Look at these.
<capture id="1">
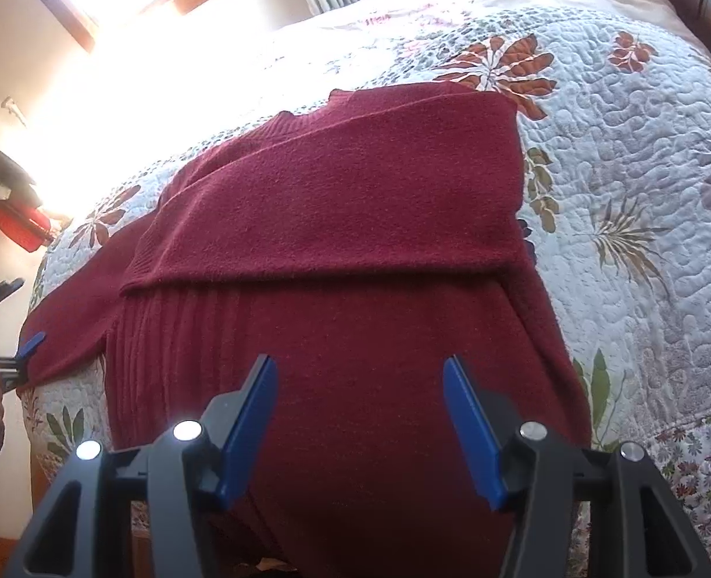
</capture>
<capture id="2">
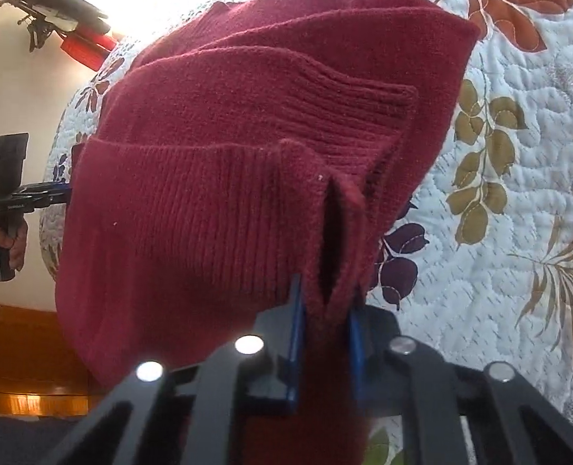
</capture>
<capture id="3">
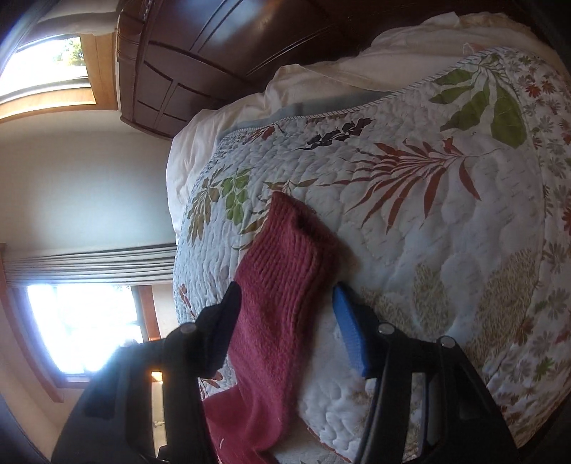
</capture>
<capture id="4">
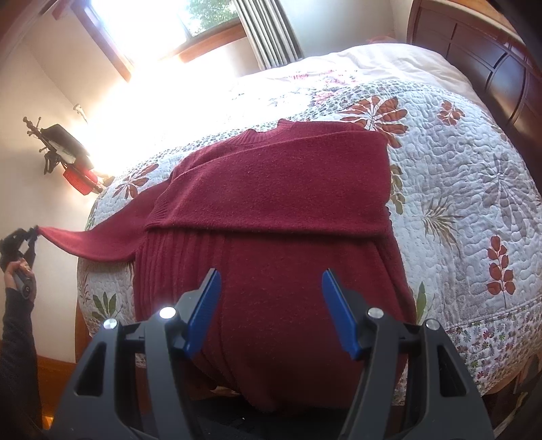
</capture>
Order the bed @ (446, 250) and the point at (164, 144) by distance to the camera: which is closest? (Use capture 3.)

bed @ (446, 250)

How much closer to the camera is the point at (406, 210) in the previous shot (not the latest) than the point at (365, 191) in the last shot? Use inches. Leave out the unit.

5.8

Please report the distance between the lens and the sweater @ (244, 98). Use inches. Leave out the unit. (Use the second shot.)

6.8

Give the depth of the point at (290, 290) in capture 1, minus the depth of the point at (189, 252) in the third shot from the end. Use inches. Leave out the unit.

3.6

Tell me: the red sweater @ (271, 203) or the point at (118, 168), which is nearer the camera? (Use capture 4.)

red sweater @ (271, 203)

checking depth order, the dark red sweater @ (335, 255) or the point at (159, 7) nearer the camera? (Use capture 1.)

dark red sweater @ (335, 255)

